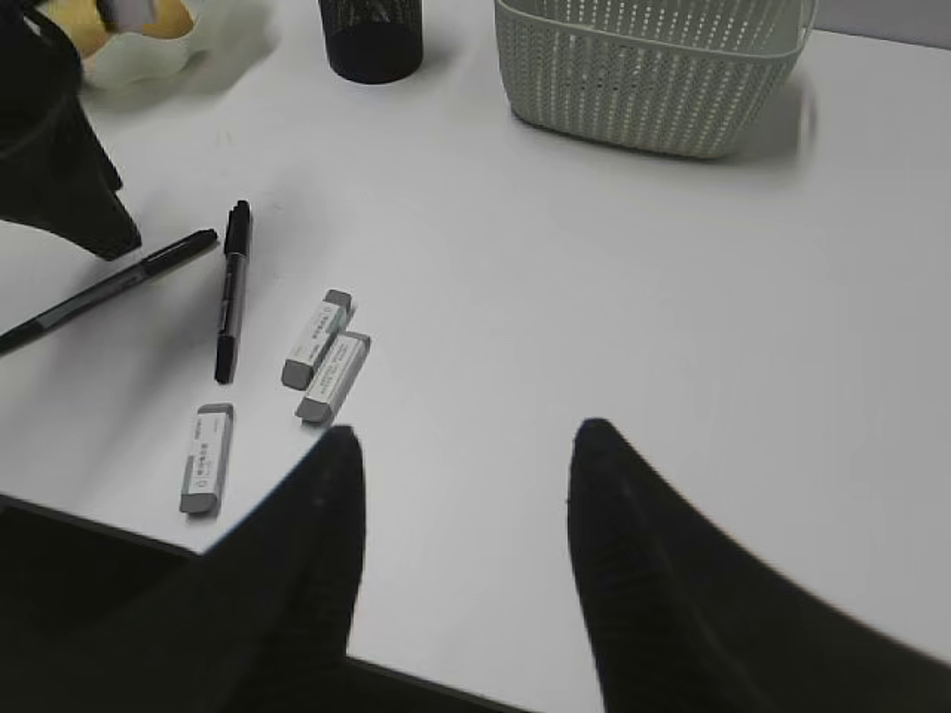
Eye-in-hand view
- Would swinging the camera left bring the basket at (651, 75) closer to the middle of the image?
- no
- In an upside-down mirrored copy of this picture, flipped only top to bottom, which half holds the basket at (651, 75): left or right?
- right
